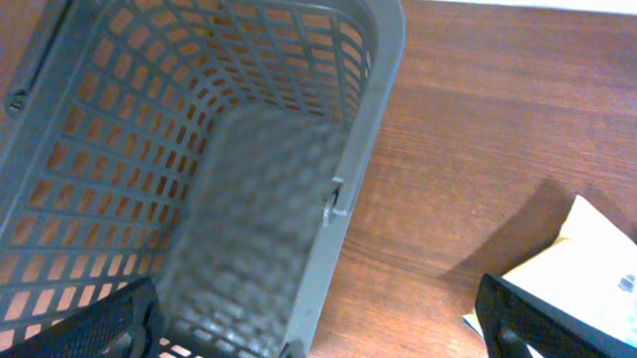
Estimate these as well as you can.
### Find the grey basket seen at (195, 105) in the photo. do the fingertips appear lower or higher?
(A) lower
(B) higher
(A)

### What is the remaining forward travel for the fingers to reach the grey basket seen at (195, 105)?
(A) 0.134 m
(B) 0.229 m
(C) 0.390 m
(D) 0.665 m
(C)

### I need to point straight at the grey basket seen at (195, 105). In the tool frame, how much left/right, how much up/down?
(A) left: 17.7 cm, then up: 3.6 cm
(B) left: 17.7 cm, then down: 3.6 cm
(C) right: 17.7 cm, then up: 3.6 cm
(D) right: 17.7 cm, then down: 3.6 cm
(B)

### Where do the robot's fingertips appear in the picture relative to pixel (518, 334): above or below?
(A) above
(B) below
(A)

